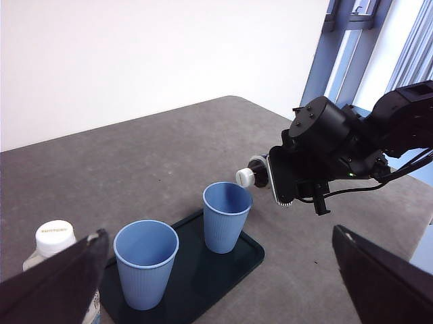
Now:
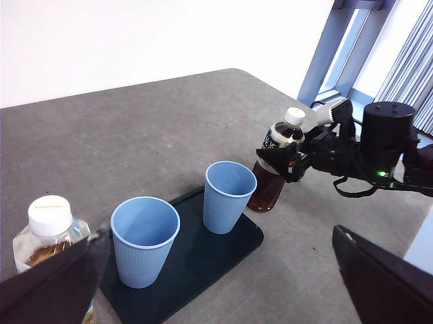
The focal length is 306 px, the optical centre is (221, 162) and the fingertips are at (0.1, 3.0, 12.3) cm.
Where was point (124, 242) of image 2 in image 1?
[127, 264]
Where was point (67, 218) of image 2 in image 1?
[70, 240]
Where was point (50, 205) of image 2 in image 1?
[54, 229]
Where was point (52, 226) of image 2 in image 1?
[57, 247]
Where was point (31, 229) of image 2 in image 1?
[39, 252]
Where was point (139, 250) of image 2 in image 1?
[142, 270]
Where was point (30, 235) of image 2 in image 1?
[38, 257]
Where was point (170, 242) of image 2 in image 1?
[171, 261]
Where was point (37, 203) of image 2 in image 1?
[43, 228]
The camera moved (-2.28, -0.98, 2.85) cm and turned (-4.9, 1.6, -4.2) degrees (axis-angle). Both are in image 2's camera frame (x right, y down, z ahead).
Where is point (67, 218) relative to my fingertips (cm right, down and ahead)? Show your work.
In image 1: (70, 240)
Lens distortion: small
Corrected for the turn = (70, 240) rotated by (4.9, -1.6, 4.2) degrees = (57, 202)
Disparity in y = 202 - 218 = -16 px
Pixels from centre = 202 - 162 = 40 px
Depth = (focal length * move down - pixels from centre * move ahead) / disparity = (306 * (-0.98) - 40 * 2.85) / (-16) = (-299.88 - 114) / (-16) = -413.88 / (-16) = 25.9 cm
Right of the camera = (x - centre x) * depth / focal length = (67 - 221) * 25.9 / 306 = -13.0 cm
Down from the camera = (y - centre y) * depth / focal length = (218 - 162) * 25.9 / 306 = 4.7 cm
From the fingertips = (right, down, depth) - fingertips = (-13.0, 4.7, 25.9) - (0.1, 3.0, 12.3) = (-13.1, 1.7, 13.6) cm
Between the fingers? no
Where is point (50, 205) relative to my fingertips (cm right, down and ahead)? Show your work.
In image 1: (54, 229)
Lens distortion: small
Corrected for the turn = (54, 229) rotated by (4.9, -1.6, 4.2) degrees = (42, 190)
Disparity in y = 190 - 205 = -15 px
Pixels from centre = 190 - 162 = 28 px
Depth = (focal length * move down - pixels from centre * move ahead) / disparity = (306 * (-0.98) - 28 * 2.85) / (-15) = (-299.88 - 79.8) / (-15) = -379.68 / (-15) = 25.3 cm
Right of the camera = (x - centre x) * depth / focal length = (50 - 221) * 25.3 / 306 = -14.1 cm
Down from the camera = (y - centre y) * depth / focal length = (205 - 162) * 25.3 / 306 = 3.6 cm
From the fingertips = (right, down, depth) - fingertips = (-14.1, 3.6, 25.3) - (0.1, 3.0, 12.3) = (-14.2, 0.6, 13.0) cm
Between the fingers? no
